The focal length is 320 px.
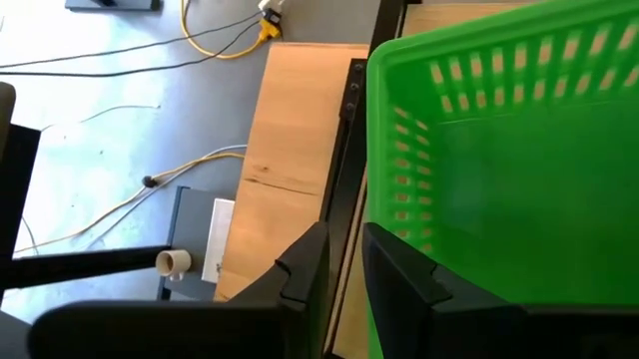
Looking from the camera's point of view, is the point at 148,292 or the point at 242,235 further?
the point at 148,292

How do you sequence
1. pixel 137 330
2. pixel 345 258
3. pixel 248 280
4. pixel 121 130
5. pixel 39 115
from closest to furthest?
1. pixel 137 330
2. pixel 345 258
3. pixel 248 280
4. pixel 121 130
5. pixel 39 115

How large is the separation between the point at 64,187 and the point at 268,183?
1928mm

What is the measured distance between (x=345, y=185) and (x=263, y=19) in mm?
1424

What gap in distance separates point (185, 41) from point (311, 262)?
1762 mm

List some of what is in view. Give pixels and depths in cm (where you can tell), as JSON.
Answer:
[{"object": "green basket", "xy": [519, 179]}, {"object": "shelf", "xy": [290, 150], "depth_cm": 36.5}]

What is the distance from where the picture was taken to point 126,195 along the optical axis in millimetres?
1563

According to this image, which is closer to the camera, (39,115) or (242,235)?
(242,235)

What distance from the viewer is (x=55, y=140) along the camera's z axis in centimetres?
183.4

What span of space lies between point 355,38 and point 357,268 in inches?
48.96

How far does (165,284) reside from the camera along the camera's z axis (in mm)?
1287

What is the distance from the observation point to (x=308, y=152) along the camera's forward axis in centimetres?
35.6

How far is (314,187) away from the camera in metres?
0.349

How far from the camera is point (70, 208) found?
1.712 meters

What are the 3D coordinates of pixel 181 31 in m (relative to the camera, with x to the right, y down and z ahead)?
(-0.689, -0.740, 1.573)

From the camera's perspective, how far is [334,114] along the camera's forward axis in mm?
346

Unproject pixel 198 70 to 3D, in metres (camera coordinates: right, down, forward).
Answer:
(-0.576, -0.522, 1.500)

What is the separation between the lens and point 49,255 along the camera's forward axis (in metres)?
0.936
